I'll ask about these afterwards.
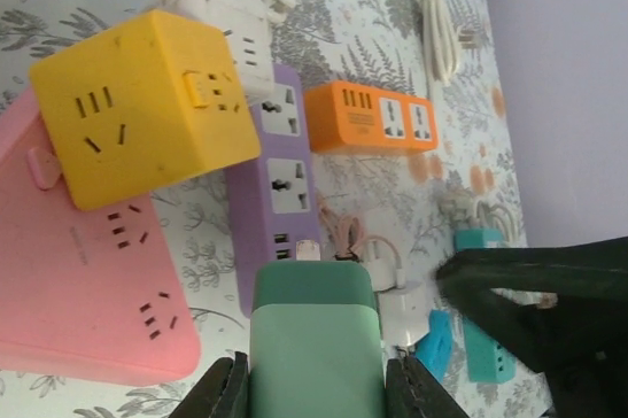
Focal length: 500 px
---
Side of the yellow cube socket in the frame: left.
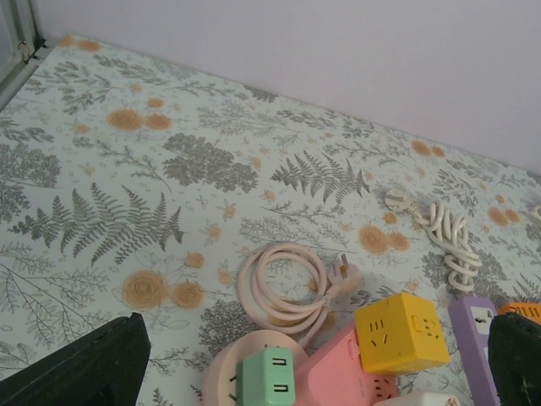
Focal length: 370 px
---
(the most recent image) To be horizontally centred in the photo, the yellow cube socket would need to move left.
